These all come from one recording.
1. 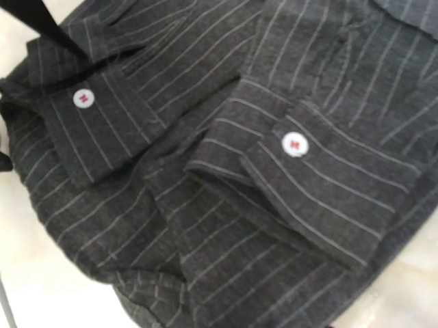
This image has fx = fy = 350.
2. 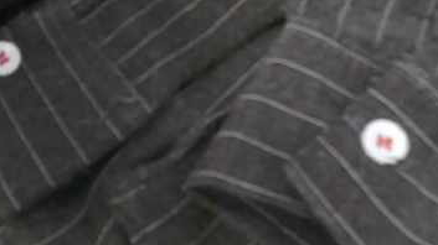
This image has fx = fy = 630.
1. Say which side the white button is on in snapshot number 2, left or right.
right
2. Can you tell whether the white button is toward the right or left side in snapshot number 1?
right
